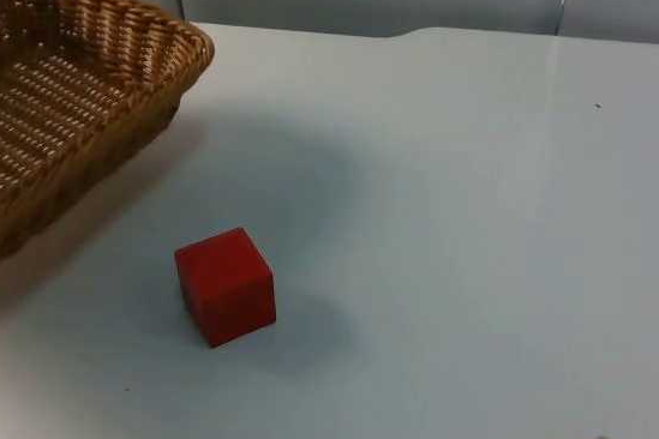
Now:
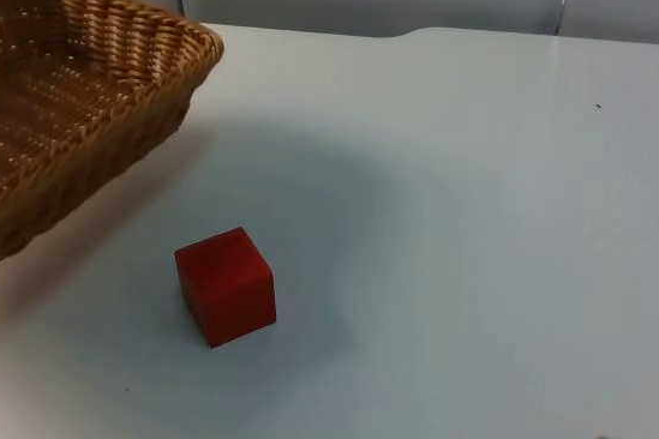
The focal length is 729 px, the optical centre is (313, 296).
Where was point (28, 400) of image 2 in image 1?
[25, 398]
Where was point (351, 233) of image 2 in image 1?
[350, 232]
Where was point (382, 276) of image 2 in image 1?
[381, 276]
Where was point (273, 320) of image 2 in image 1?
[273, 320]
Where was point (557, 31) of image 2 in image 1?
[557, 31]
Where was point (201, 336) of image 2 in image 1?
[200, 336]
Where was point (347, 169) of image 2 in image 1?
[346, 168]
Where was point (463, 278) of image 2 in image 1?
[463, 279]
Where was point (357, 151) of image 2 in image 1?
[356, 150]
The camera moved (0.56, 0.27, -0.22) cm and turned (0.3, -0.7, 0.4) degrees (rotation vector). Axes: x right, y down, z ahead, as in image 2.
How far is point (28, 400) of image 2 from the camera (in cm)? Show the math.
Match in image 1: (25, 398)
Lens distortion: small
With the camera's turn undone = (25, 398) rotated by (-0.3, 0.7, -0.4) degrees = (36, 403)
Parallax in x = 36 - 28 = 8 px, too small to triangulate
Estimated depth ≈ 46.2 cm
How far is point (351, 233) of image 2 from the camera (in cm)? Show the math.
Match in image 1: (350, 232)
Lens distortion: small
With the camera's turn undone = (350, 232) rotated by (-0.3, 0.7, -0.4) degrees = (358, 236)
Parallax in x = 358 - 351 = 7 px, too small to triangulate
Estimated depth ≈ 56.5 cm
